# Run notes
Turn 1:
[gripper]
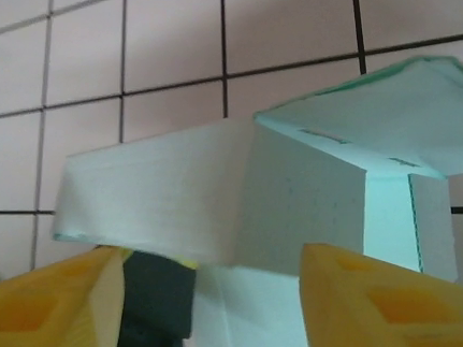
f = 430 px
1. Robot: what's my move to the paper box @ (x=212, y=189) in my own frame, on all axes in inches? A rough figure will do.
Right: 0 in, up: 0 in, forward: 1 in.
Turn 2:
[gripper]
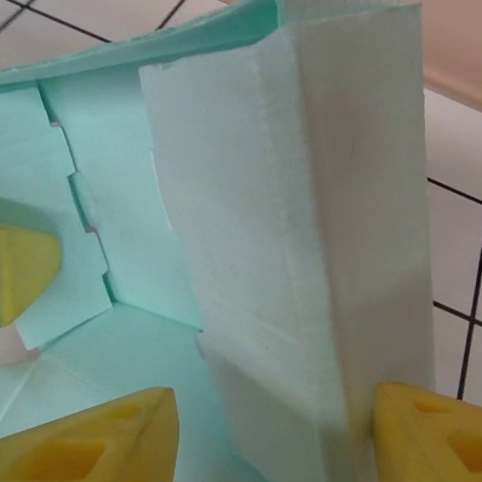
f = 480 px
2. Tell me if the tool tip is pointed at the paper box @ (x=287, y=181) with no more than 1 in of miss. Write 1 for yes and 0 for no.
0
